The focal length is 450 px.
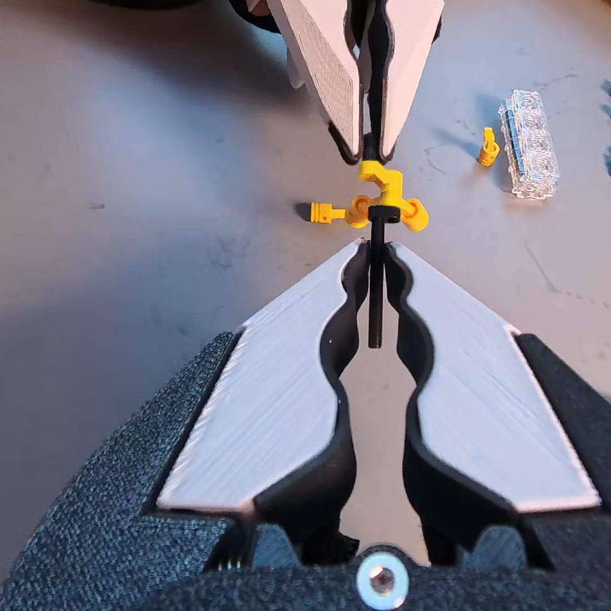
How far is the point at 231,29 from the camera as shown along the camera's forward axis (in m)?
0.290

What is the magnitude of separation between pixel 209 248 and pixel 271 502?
16.5 centimetres

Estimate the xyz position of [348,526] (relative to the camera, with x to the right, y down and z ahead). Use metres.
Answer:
(0.017, 0.080, 0.163)

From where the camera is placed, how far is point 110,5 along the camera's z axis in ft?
0.974

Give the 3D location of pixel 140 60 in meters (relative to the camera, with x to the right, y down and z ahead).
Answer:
(-0.090, -0.141, 0.275)

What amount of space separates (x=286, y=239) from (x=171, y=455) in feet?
0.508

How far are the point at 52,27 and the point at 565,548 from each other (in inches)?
13.72

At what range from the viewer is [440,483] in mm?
68

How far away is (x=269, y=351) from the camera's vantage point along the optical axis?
9.5 centimetres

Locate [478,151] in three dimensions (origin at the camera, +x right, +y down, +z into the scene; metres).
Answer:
(0.103, -0.090, 0.246)

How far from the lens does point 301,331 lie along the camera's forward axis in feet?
0.323

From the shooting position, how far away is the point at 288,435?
0.076 m

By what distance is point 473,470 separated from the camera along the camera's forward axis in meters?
0.065

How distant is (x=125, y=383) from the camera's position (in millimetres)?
190

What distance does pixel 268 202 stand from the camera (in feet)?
0.753

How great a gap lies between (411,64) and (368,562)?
15.7 centimetres
